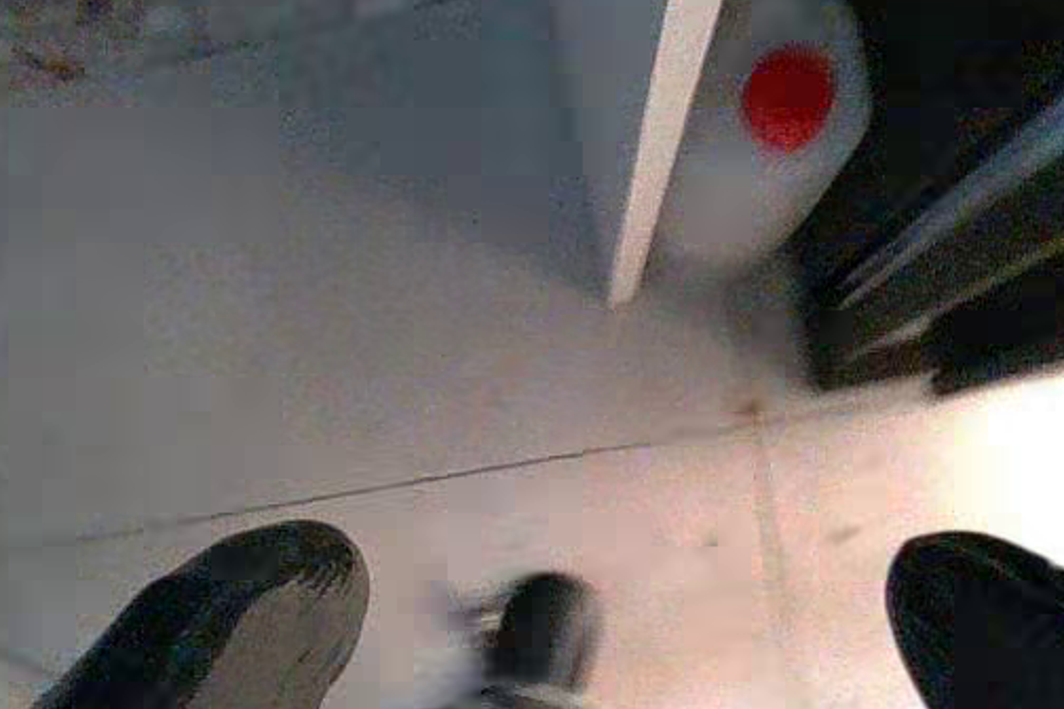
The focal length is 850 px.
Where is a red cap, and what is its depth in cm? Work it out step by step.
Pixel: (761, 112)
Edges: (788, 43), (788, 152)
Span in pixels = 152 - 43 = 109 px
Physical span ≈ 5.3 cm
Distance = focal length * physical span / span in pixels = 850 * 5.3 / 109 = 41.3 cm
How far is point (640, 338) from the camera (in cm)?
61.6
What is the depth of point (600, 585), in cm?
61.8
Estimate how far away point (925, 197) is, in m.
0.387
